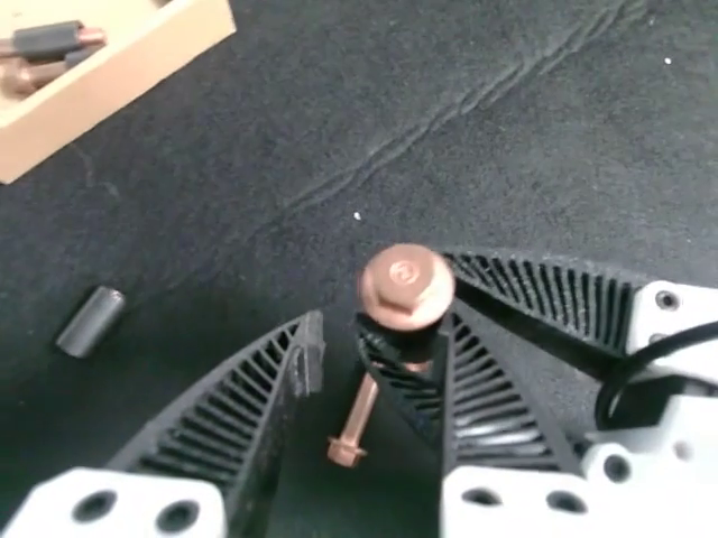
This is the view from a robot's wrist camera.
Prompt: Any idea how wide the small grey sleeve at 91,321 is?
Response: 1.7 cm

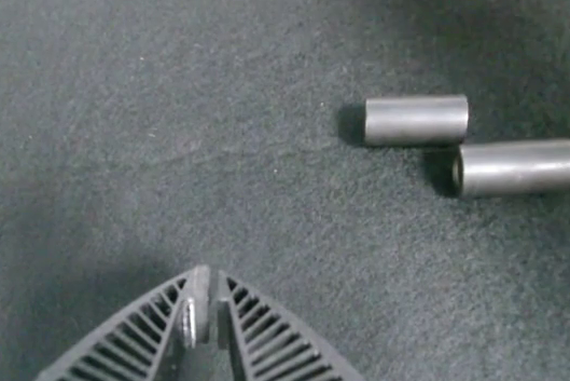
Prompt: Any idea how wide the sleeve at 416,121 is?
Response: 1.7 cm

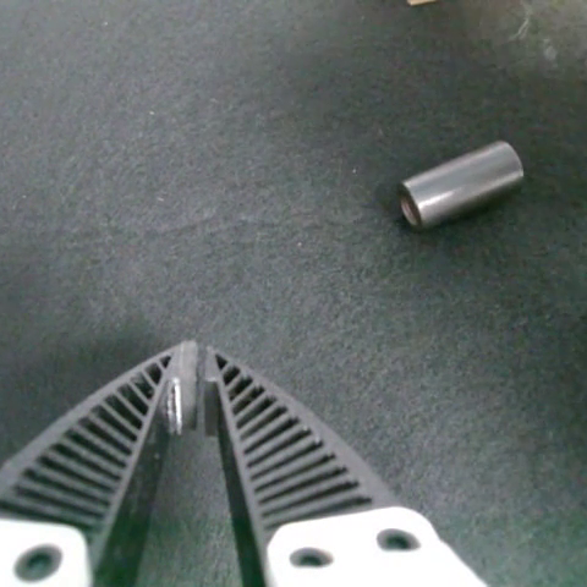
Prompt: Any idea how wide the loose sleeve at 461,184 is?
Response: 1.7 cm

